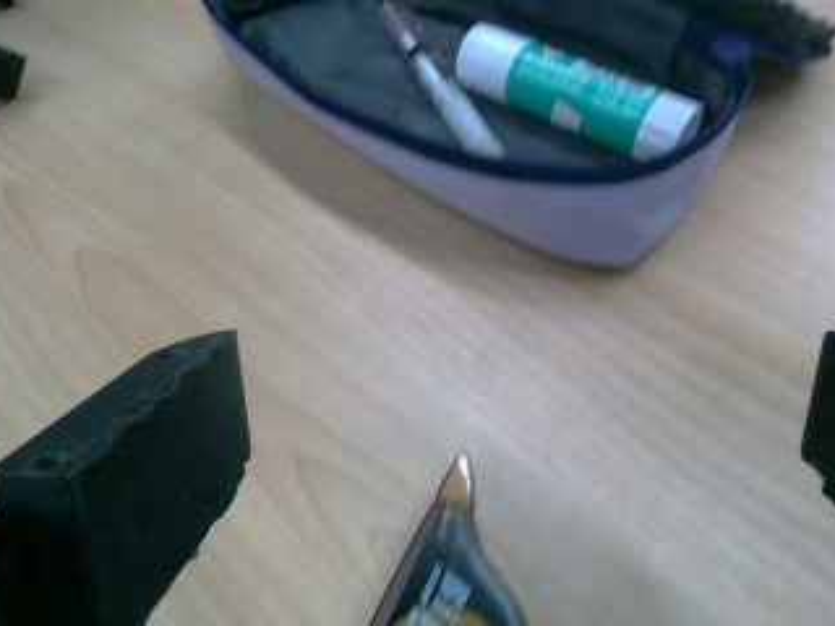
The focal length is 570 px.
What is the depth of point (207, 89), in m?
0.265
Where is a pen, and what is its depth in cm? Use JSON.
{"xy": [460, 123], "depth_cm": 22.4}
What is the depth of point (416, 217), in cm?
21.4
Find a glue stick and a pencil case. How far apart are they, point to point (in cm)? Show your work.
Glue stick: pixel (591, 100), depth ≈ 20.7 cm
Pencil case: pixel (583, 202), depth ≈ 17.0 cm
Gap in the image plane ≈ 4.6 cm
Depth gap = 20.7 − 17.0 = 3.7 cm
Straight-line distance = √(gap in the image plane² + depth gap²) = √(4.6² + 3.7²) = 5.9 cm
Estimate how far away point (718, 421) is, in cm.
16.5
